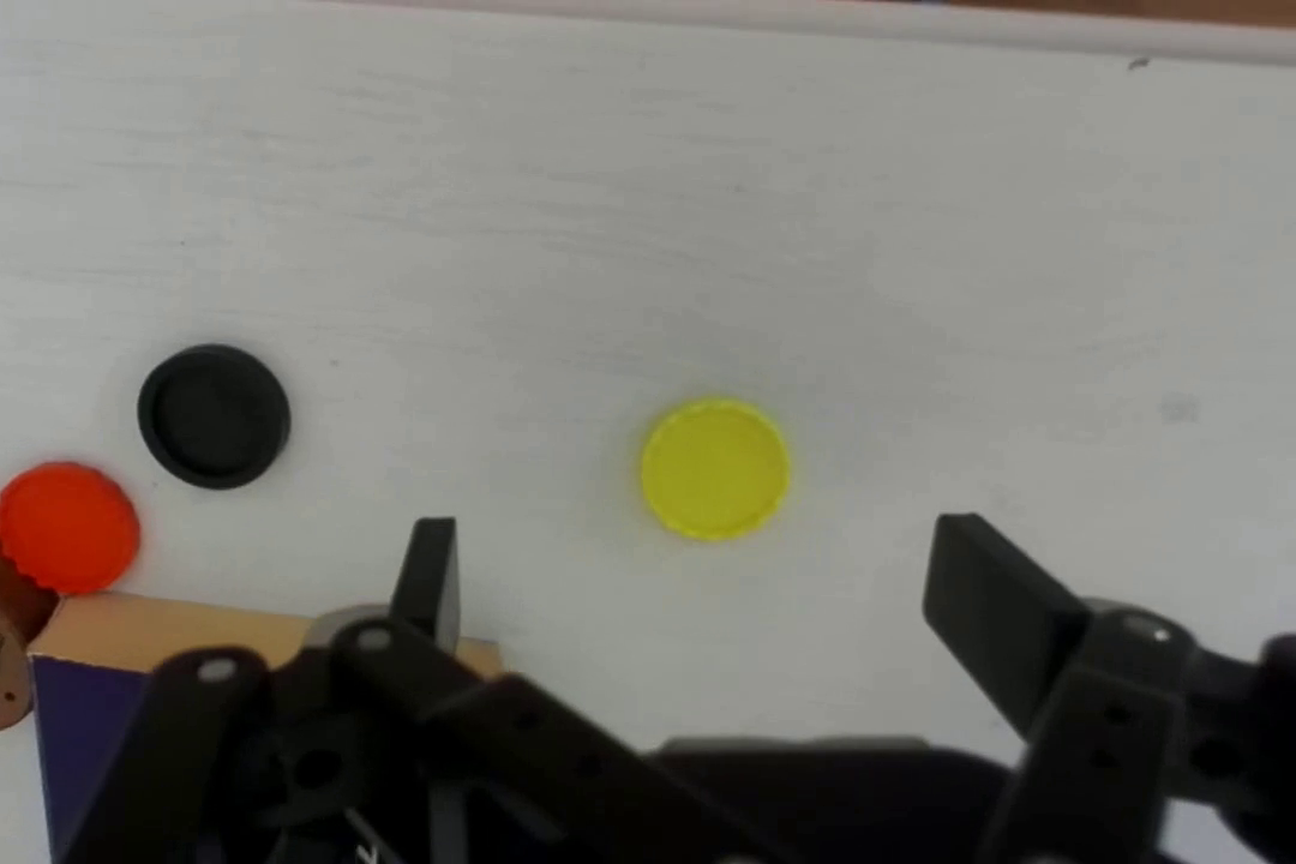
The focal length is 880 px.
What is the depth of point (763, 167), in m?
0.173
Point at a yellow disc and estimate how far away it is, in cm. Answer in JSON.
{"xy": [717, 454], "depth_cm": 19.0}
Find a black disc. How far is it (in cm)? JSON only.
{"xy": [216, 421], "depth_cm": 19.5}
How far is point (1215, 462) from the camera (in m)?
0.186
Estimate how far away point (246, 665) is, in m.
0.107
